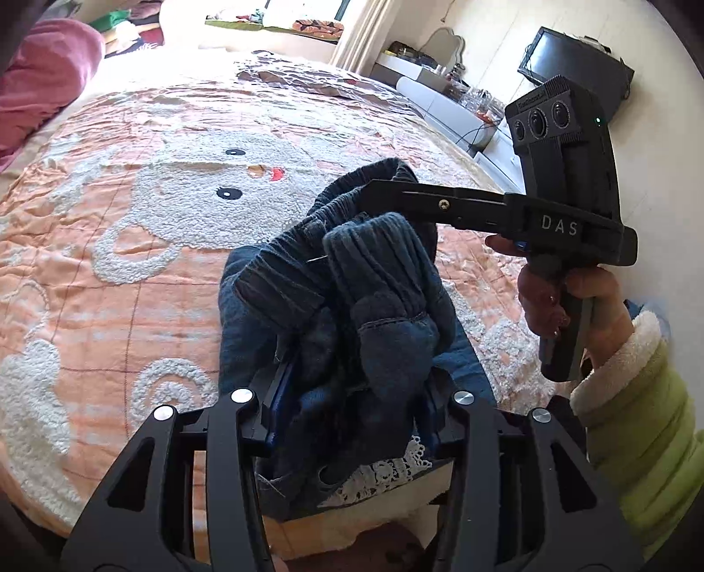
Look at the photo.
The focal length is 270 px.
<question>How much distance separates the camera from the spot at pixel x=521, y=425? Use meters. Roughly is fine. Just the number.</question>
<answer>0.07</answer>
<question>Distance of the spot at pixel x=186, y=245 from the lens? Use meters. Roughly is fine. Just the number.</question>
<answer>0.21</answer>
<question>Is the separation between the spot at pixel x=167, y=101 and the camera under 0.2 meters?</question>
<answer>No.</answer>
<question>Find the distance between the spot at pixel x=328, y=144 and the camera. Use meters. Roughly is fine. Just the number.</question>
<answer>0.45</answer>
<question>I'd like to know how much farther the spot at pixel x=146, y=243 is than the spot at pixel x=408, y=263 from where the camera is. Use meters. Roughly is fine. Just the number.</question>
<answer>0.09</answer>
